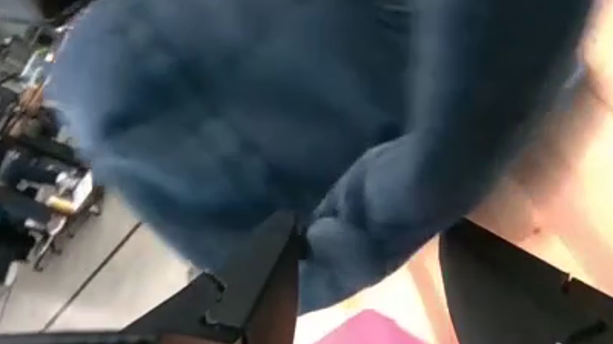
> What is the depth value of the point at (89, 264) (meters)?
3.819m.
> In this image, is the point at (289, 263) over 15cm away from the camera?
No.
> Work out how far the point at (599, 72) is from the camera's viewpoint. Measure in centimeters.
40.1cm.
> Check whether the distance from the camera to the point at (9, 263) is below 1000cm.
Yes.
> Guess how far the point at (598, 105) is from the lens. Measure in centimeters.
39.1cm.
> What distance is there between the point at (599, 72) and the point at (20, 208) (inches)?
176.0in.
